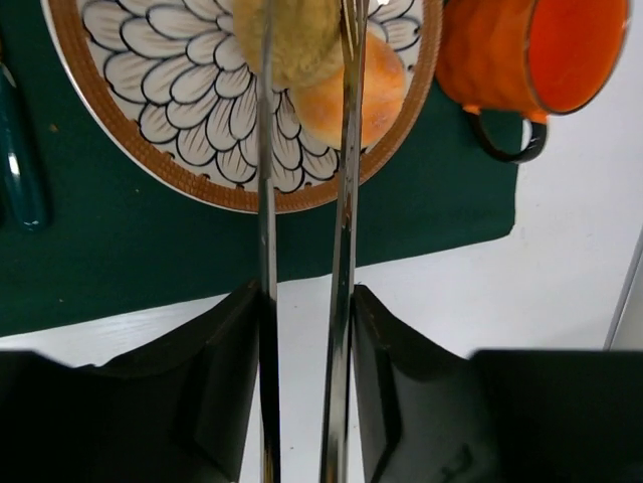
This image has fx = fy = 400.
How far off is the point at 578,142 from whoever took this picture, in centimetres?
~39.2 cm
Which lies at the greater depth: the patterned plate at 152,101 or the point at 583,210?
the point at 583,210
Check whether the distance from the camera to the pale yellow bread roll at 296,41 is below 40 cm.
yes
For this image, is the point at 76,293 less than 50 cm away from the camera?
yes
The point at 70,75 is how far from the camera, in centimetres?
~16.8 cm
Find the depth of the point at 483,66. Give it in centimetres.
~24.2 cm
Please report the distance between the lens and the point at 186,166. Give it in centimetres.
~21.1 cm
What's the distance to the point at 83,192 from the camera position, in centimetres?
~21.4 cm
